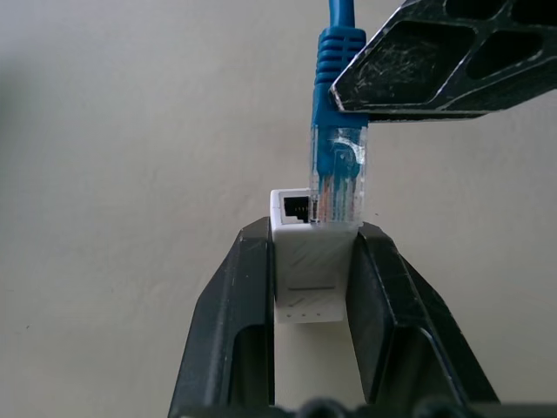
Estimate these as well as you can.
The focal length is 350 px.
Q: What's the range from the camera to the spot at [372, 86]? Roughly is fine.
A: Estimated at 6 cm.
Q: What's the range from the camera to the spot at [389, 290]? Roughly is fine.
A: Estimated at 6 cm.
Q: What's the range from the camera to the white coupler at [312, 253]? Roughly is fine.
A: Estimated at 8 cm.
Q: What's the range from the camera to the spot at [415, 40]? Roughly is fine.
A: Estimated at 6 cm.
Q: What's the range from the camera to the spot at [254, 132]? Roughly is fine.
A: Estimated at 14 cm.
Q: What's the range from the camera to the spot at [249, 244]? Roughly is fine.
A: Estimated at 8 cm.
